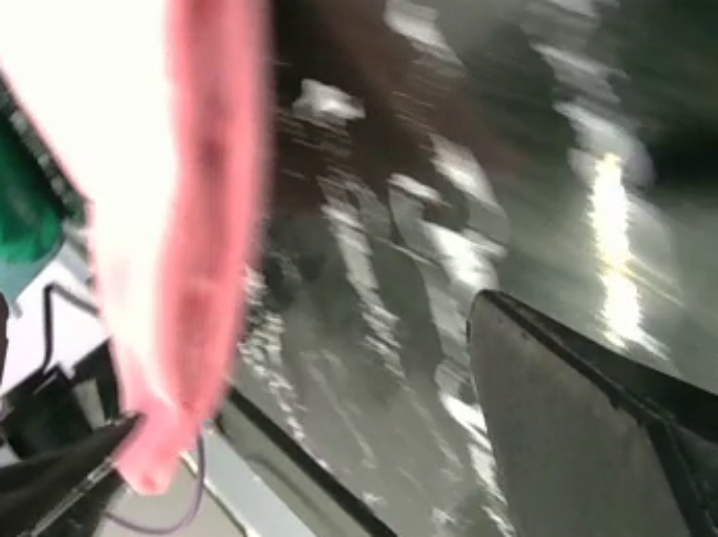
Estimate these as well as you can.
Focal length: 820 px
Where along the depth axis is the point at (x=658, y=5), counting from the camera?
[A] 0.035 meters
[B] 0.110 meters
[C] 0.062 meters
B

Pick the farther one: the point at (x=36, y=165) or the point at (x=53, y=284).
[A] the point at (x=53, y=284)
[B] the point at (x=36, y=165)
A

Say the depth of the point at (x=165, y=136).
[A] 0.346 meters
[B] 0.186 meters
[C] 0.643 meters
B

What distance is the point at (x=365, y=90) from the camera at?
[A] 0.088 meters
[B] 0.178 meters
B

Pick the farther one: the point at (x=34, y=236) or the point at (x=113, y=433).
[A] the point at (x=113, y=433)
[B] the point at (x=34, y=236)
B

